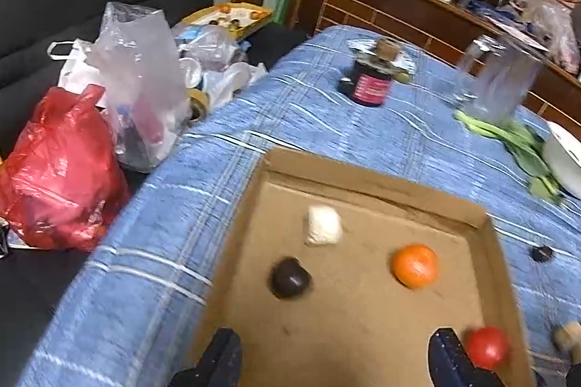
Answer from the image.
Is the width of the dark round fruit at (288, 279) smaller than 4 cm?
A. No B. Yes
B. Yes

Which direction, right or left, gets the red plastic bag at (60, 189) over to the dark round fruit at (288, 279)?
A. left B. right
B. right

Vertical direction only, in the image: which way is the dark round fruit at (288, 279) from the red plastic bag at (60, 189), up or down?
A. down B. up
A. down

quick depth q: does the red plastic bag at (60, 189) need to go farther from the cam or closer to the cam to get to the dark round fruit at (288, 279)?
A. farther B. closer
B. closer

